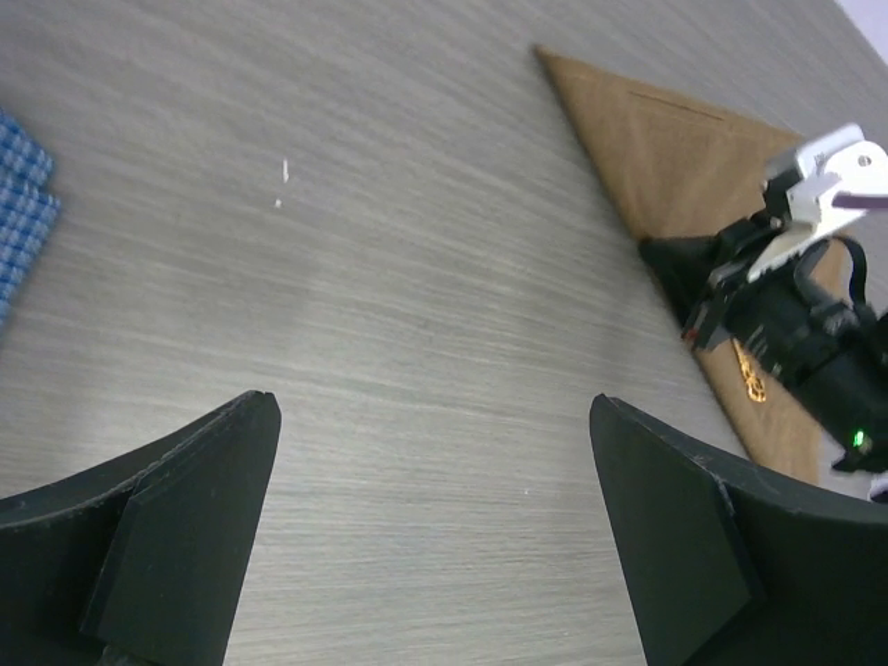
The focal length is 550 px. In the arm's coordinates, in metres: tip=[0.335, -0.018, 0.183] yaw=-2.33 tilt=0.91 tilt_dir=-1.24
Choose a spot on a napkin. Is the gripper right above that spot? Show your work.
Napkin: pixel (666, 139)
Going straight down, the gripper lands at: (270, 341)
Offset right in the picture ≈ 0.312 m
Offset up in the picture ≈ 0.147 m
Picture right, in the arm's axes = (cos(yaw), sin(yaw)) = (cos(-2.33), sin(-2.33)) = (-0.688, -0.725)
Picture up, in the arm's axes = (-sin(yaw), cos(yaw)) = (0.725, -0.688)
Move = offset right × picture right + offset up × picture up = 0.312 × (-0.688, -0.725) + 0.147 × (0.725, -0.688) = (-0.108, -0.327) m
Goal = tip + move = (0.335, -0.018) + (-0.108, -0.327) = (0.227, -0.345) m
Length of the move = √((-0.108)² + (-0.327)²) = 0.344 m
Lined up (within 0.02 m)? 0.344 ≥ 0.02, so no
